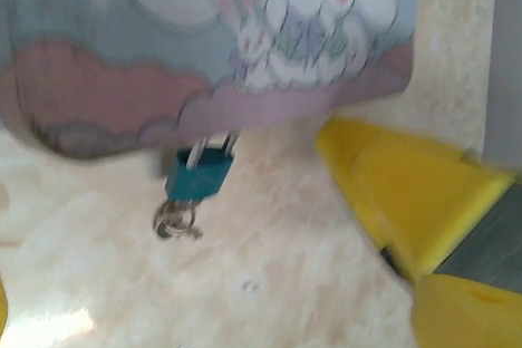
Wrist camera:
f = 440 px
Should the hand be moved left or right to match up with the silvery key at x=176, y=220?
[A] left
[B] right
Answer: [A]
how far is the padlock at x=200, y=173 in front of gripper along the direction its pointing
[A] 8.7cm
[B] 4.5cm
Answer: [A]
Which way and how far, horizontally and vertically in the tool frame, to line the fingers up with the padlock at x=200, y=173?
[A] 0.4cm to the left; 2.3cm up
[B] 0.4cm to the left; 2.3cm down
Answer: [B]
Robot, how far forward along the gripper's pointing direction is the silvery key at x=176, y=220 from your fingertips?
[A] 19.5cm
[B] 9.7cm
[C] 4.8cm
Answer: [B]
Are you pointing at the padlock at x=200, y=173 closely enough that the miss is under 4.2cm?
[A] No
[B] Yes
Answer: [B]
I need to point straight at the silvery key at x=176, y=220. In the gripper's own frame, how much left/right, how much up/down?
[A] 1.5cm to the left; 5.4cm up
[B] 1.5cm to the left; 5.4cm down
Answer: [B]
